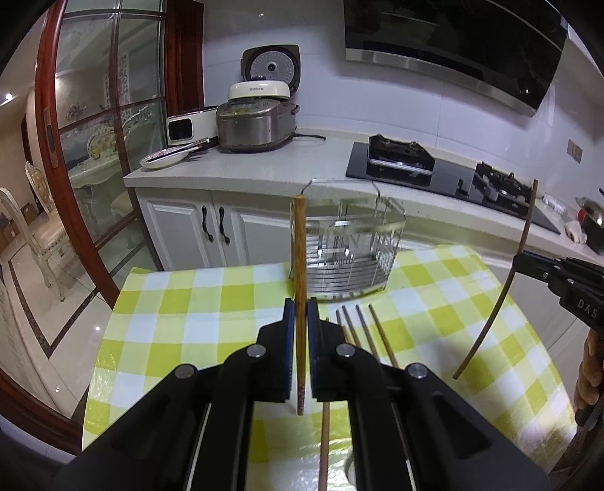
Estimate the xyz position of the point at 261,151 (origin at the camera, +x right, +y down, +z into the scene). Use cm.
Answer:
(-13.7, -33.4, 74.5)

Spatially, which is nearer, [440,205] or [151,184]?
[440,205]

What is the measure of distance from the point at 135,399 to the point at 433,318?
477 mm

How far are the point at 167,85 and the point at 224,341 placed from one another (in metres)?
1.192

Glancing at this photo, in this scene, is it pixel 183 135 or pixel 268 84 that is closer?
pixel 268 84

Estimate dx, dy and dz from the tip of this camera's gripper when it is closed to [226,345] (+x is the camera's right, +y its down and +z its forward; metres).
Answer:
(-0.106, 0.102, 0.169)

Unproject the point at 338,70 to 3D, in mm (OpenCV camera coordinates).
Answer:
(162, -764, 777)

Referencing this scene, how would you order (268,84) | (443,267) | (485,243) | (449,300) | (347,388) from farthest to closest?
(268,84) → (485,243) → (443,267) → (449,300) → (347,388)

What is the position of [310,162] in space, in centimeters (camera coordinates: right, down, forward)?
(2.6, -25.2, 64.4)

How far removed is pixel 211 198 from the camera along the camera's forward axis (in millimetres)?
636

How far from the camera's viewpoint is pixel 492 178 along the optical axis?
0.586 m

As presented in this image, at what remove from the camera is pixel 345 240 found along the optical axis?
0.948 feet

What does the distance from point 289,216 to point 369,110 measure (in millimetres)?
659

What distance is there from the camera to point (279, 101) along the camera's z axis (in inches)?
27.66

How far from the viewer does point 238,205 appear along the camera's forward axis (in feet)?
2.065

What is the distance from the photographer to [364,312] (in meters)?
0.352

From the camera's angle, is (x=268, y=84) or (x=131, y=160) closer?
(x=268, y=84)

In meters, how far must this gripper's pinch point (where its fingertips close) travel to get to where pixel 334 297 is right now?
0.228

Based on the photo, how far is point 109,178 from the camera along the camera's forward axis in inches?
27.67

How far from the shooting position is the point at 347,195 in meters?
0.504

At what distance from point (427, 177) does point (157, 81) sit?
1.261m

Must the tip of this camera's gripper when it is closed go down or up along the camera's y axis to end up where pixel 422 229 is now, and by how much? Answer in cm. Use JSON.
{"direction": "up", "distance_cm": 8.3}

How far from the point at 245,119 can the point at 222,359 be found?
0.675 metres

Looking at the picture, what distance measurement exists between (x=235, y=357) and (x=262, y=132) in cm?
74.6

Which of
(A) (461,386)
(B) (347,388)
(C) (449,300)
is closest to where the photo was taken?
(B) (347,388)

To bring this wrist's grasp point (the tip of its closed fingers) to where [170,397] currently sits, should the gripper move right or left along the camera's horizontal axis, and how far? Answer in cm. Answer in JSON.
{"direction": "left", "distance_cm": 3.9}

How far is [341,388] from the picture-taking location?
65 millimetres
